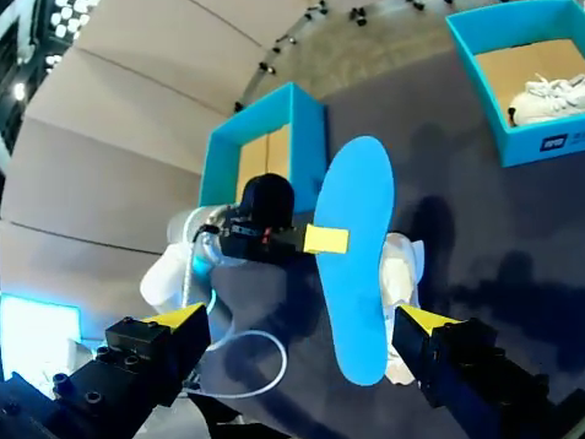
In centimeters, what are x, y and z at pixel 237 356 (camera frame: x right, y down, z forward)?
(-17.9, 43.6, 73.0)

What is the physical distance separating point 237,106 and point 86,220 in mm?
1815

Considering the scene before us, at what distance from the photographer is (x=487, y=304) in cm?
34.6

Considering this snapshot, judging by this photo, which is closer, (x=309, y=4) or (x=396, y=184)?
(x=396, y=184)

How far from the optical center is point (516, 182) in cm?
34.1

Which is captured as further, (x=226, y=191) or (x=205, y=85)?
(x=205, y=85)

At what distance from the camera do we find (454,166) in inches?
17.03

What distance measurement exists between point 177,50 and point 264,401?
248.3cm

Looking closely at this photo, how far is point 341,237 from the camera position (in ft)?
0.790

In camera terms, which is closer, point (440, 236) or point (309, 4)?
point (440, 236)

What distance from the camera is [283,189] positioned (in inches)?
13.29

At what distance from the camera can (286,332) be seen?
2.051 ft

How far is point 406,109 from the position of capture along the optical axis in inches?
20.50

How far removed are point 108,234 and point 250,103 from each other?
180.7 cm

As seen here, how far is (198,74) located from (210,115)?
0.433m

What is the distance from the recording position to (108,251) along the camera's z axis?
147.8 cm

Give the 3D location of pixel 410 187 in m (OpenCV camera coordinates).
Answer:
(0.242, -0.066, 0.490)
